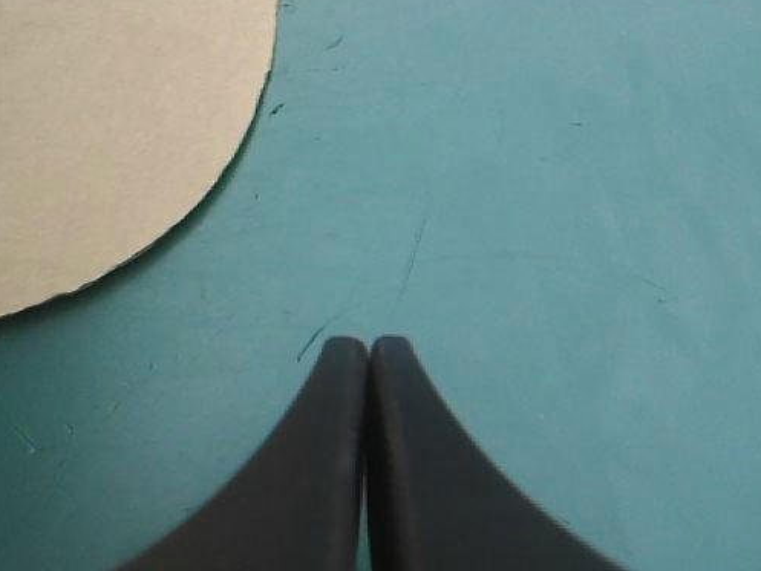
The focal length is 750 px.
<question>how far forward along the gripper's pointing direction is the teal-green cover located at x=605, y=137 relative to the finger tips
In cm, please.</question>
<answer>About 14.3cm.</answer>
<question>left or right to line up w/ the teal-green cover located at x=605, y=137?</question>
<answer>Right.</answer>
